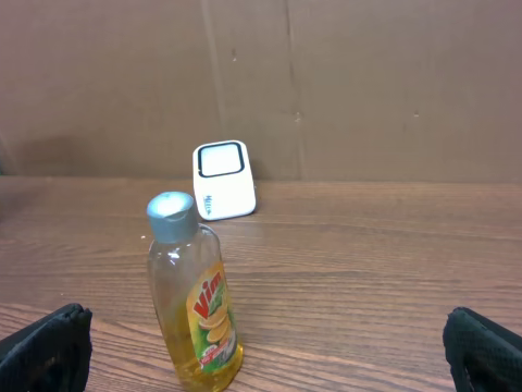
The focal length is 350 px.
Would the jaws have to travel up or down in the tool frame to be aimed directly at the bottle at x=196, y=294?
Down
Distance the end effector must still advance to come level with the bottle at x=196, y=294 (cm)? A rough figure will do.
About 12cm
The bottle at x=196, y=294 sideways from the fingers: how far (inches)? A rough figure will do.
2in left
